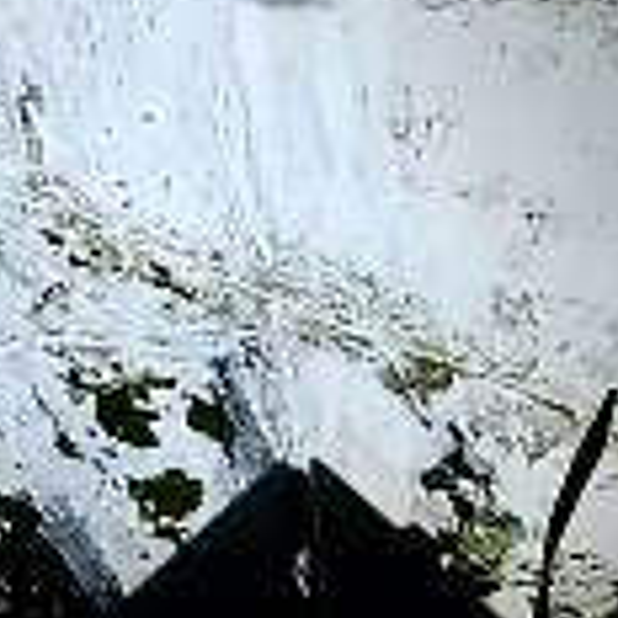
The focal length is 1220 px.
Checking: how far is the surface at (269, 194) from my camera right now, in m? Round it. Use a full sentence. The surface at (269, 194) has a depth from the camera of 0.43 m.
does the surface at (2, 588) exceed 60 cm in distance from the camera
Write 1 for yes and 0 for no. 0
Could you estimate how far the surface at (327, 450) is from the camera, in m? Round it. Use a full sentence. The camera is separated from the surface at (327, 450) by 0.44 m.
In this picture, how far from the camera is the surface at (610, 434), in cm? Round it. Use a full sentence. From where the picture was taken, the surface at (610, 434) is about 46 cm away.
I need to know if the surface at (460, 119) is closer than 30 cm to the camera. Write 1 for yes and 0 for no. 0
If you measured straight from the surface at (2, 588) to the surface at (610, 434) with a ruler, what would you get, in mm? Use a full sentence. The estimated distance from the surface at (610, 434) to the surface at (2, 588) is 228 mm.
